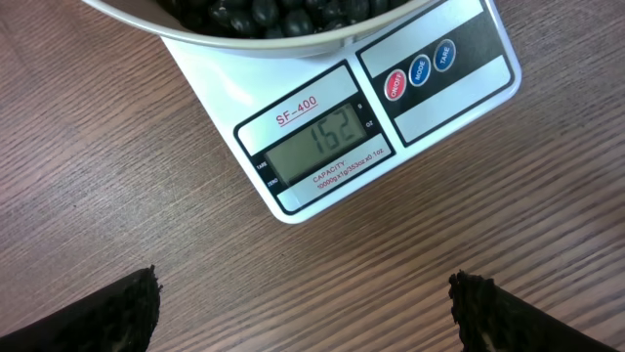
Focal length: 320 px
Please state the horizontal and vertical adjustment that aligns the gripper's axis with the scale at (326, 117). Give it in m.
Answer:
right 0.007 m and up 0.028 m
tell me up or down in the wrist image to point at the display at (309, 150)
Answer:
up
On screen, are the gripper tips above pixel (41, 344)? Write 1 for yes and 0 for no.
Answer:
1
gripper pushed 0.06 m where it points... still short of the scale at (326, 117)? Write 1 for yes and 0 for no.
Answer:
1
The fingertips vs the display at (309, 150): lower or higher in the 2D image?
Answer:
lower
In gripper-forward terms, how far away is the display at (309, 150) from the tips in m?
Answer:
0.084 m
